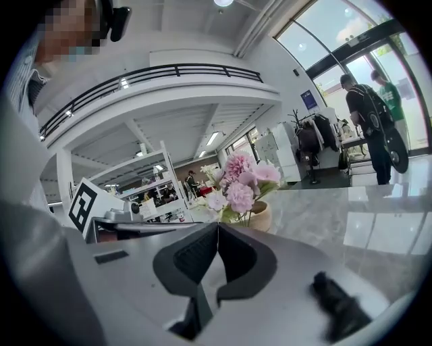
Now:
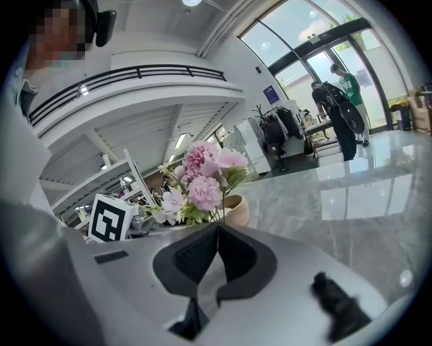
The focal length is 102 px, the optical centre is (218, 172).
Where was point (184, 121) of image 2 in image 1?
[218, 119]
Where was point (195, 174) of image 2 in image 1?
[233, 179]
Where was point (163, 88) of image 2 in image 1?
[200, 87]
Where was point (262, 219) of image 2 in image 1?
[283, 230]
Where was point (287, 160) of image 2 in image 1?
[319, 172]
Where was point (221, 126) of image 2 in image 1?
[254, 128]
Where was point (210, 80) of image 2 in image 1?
[247, 80]
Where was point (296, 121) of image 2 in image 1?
[333, 132]
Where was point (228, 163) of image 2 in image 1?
[263, 176]
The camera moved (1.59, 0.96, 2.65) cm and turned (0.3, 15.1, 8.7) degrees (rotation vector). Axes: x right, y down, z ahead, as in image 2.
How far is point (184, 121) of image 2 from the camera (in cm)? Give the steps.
Same point in image 1: (218, 119)
Lens distortion: too large to triangulate
Depth by eye ≈ 308.5 cm
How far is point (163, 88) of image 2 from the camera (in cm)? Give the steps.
Same point in image 1: (200, 87)
Lens distortion: too large to triangulate
Depth by eye ≈ 142.6 cm
